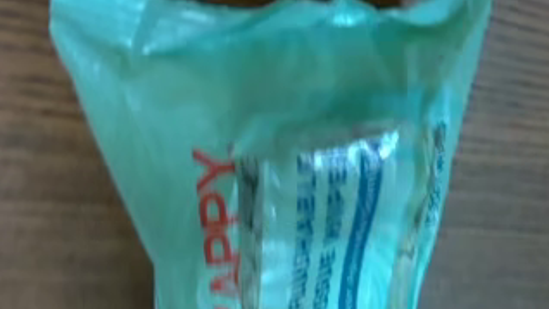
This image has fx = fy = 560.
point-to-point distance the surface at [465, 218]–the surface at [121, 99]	0.107 meters
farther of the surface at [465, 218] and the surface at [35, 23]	The surface at [465, 218]
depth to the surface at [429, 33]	0.108 meters
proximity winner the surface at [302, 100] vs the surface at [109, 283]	The surface at [302, 100]
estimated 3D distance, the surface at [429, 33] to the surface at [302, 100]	0.031 meters
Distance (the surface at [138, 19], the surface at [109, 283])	0.062 meters
